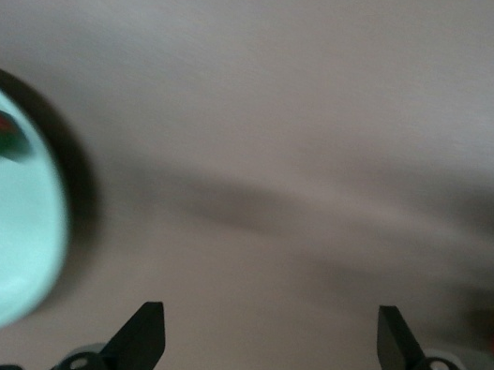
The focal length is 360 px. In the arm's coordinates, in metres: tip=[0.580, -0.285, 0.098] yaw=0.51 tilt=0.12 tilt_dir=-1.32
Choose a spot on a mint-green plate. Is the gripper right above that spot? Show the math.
Mint-green plate: at (30, 205)
Where the gripper would land: (284, 245)
Gap right in the image ≈ -0.181 m
Gap up in the image ≈ 0.033 m
Image right, in the arm's axes = (cos(yaw), sin(yaw)) = (cos(0.51), sin(0.51)) = (0.873, 0.488)
Image up, in the arm's axes = (-sin(yaw), cos(yaw)) = (-0.488, 0.873)
Move = gap right * image right + gap up * image up = -0.181 * (0.873, 0.488) + 0.033 * (-0.488, 0.873) = (-0.174, -0.060) m
Target = tip + move = (0.580, -0.285) + (-0.174, -0.060) = (0.406, -0.345) m
Distance to move = sqrt((-0.174)^2 + (-0.060)^2) = 0.184 m
Lined up (within 0.02 m)? 0.184 >= 0.02, so no
